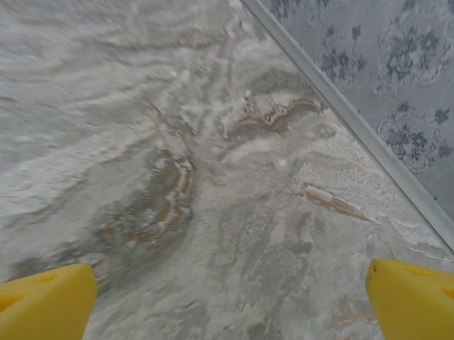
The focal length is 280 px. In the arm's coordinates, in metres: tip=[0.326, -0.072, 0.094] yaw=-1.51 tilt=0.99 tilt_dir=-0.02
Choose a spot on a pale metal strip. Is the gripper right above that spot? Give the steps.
Pale metal strip: pixel (340, 113)
Where the gripper would land: (215, 299)
Offset right in the picture: about 0.113 m
Offset up in the picture: about 0.154 m
Picture right, in the arm's axes = (cos(yaw), sin(yaw)) = (cos(-1.51), sin(-1.51)) = (0.061, -0.998)
Picture up, in the arm's axes = (-sin(yaw), cos(yaw)) = (0.998, 0.061)
Move = offset right * picture right + offset up * picture up = 0.113 * (0.061, -0.998) + 0.154 * (0.998, 0.061) = (0.161, -0.103) m
New position = tip + move = (0.326, -0.072) + (0.161, -0.103) = (0.487, -0.175) m
Length of the move = sqrt(0.161^2 + (-0.103)^2) = 0.191 m
Lined up (within 0.02 m)? 0.191 >= 0.02, so no
